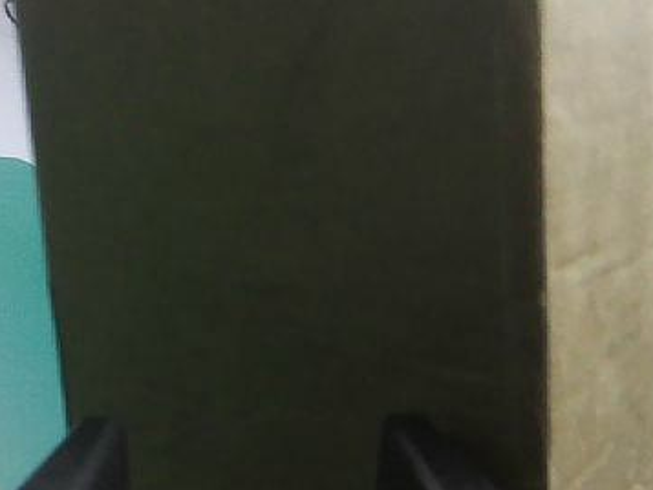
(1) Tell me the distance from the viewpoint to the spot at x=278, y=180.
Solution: 4.6 inches.
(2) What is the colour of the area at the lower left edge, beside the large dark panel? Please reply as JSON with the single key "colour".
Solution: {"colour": "teal"}
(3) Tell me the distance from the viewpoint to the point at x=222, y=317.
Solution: About 5.0 inches from the camera.
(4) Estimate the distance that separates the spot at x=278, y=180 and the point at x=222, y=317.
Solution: 0.9 inches or so.
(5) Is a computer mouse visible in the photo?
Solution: No, no computer mouse is visible in the photo.
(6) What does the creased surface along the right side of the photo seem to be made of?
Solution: It seems to be made of paper or cardboard.
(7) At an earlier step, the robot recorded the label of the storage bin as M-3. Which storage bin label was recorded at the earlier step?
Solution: M-3
